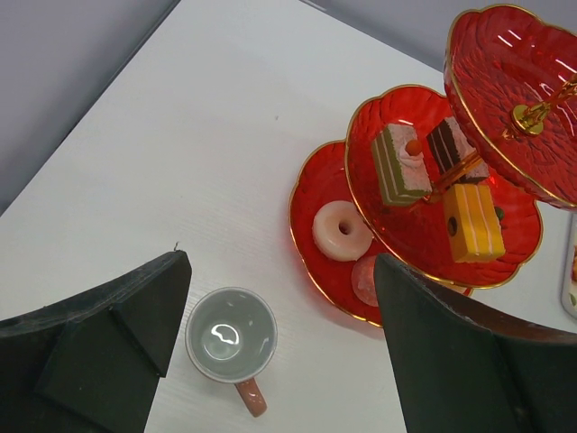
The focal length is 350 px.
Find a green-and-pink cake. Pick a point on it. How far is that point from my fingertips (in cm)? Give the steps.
Where the fingertips would meet: at (281, 258), depth ≈ 15.0 cm
Green-and-pink cake: at (398, 162), depth ≈ 29.4 cm
Forward = object depth - fingertip depth = 29.4 - 15.0 = 14.4 cm
Right of the fingertips ≈ 9.3 cm
Down from the fingertips ≈ -6.4 cm
Straight-line distance = sqrt(forward^2 + right^2 + down^2) = sqrt(14.4^2 + 9.3^2 + (-6.4)^2) = 18.3 cm
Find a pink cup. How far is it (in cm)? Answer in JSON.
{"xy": [232, 336], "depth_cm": 30.8}
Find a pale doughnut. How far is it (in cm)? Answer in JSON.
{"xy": [342, 230], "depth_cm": 40.2}
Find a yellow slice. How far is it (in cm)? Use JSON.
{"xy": [471, 221], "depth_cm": 29.8}
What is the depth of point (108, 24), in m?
0.428
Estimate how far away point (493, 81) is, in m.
0.232
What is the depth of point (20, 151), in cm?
36.1
